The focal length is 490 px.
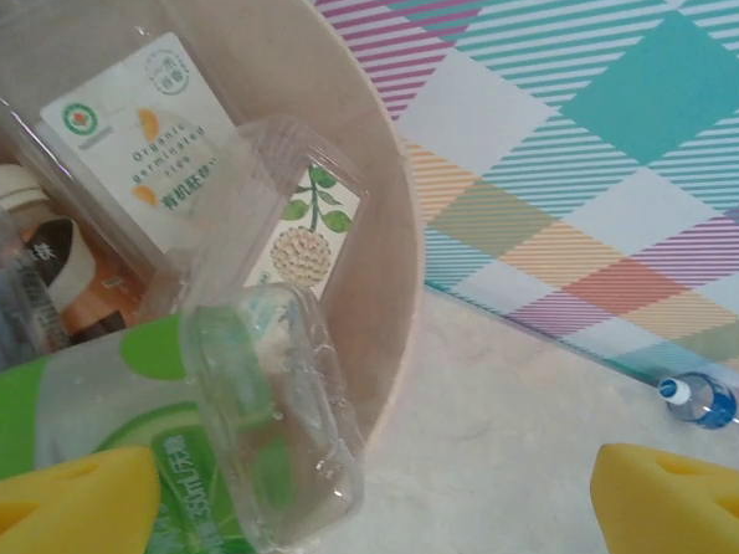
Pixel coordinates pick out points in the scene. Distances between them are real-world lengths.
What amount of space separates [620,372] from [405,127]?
48.1cm

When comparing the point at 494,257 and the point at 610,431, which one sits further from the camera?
the point at 610,431

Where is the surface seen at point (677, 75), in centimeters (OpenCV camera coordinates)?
(18.9, -12.4, 29.8)

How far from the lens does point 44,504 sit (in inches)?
2.64

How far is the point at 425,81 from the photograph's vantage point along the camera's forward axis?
13.38 inches

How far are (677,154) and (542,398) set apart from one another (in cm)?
31.9

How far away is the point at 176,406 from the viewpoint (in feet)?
0.344

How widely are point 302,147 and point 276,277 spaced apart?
0.173ft

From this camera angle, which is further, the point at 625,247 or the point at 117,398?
the point at 625,247

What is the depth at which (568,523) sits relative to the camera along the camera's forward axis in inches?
20.52

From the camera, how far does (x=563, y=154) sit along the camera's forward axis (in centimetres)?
37.1

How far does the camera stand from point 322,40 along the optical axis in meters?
0.206

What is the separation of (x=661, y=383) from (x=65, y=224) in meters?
0.691

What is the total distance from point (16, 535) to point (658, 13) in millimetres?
344

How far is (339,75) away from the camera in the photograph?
0.207 m

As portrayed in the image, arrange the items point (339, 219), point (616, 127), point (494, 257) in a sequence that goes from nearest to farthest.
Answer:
point (339, 219), point (616, 127), point (494, 257)

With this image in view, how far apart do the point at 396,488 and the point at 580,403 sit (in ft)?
0.906

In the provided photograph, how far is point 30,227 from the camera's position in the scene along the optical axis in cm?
19.0

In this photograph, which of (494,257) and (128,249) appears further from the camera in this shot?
(494,257)

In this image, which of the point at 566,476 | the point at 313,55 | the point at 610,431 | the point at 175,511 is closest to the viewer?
the point at 175,511

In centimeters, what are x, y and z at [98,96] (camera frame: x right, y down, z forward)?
(-10.1, -6.8, 18.2)

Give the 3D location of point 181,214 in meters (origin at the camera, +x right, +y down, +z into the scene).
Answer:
(-0.075, -0.025, 0.195)

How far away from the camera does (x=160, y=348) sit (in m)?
0.111
